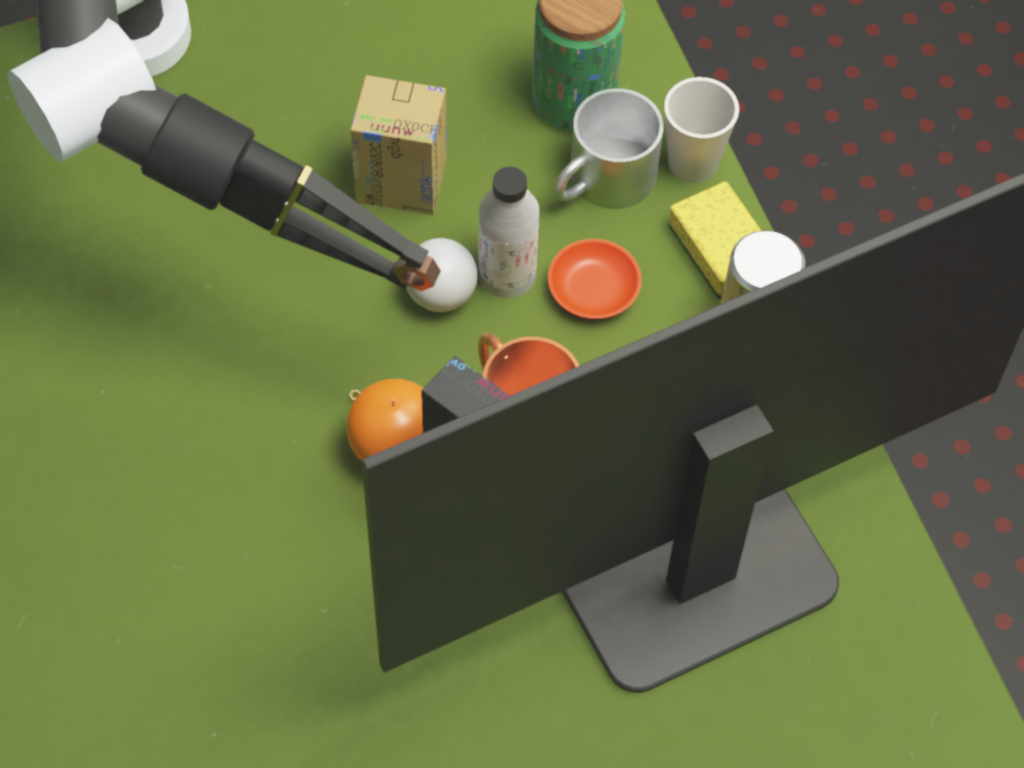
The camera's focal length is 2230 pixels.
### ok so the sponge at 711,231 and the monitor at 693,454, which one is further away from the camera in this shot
sponge

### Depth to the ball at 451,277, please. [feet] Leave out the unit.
6.6

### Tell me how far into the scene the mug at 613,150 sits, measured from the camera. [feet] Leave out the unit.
7.0

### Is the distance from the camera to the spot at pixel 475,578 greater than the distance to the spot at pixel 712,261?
nope

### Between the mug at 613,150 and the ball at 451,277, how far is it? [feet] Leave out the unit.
0.8

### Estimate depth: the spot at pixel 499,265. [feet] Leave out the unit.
6.6

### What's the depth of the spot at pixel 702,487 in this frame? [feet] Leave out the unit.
5.6

